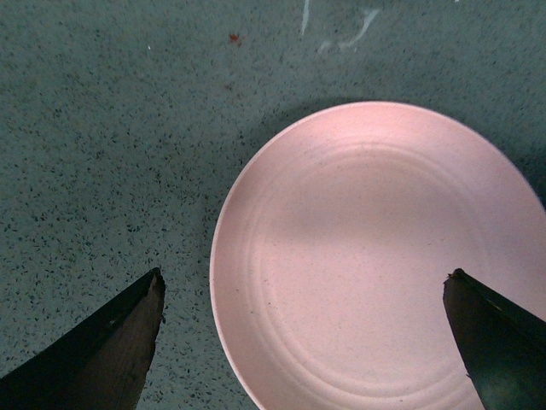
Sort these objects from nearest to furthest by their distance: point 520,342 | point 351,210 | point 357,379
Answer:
1. point 520,342
2. point 357,379
3. point 351,210

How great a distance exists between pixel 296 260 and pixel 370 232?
0.056 meters

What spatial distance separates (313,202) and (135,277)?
0.130 m

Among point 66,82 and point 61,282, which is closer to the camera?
point 61,282

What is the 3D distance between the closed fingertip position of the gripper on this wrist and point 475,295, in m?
0.046

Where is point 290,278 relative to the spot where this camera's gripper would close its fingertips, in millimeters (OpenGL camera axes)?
(3, -24, -125)

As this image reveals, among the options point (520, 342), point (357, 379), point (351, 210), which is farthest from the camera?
point (351, 210)

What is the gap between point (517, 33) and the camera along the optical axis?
286 mm

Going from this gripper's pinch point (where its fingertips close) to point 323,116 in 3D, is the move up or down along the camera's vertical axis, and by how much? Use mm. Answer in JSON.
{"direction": "up", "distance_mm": 84}

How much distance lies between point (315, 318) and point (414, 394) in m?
0.077

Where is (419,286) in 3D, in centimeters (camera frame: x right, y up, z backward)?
(9.9, -5.2, -22.9)

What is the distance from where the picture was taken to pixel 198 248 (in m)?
0.231

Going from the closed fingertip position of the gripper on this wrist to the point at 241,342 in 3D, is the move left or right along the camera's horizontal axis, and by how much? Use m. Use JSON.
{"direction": "left", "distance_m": 0.027}

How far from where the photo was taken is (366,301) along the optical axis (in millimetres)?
225

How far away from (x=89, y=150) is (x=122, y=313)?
0.653 ft

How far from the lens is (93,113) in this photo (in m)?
0.246

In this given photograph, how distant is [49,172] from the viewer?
0.769 ft

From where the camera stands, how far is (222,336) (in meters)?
0.189

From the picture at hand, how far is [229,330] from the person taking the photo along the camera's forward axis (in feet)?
0.650

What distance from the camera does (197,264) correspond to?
0.229m

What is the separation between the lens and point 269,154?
0.730 feet

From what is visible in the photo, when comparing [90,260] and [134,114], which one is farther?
[134,114]

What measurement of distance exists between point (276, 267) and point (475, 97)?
8.24 inches

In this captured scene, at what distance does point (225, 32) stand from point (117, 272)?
0.651ft

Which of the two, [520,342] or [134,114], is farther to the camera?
[134,114]

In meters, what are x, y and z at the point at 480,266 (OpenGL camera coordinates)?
(0.145, -0.040, -0.236)

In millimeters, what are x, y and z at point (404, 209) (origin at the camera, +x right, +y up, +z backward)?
(94, 0, -243)
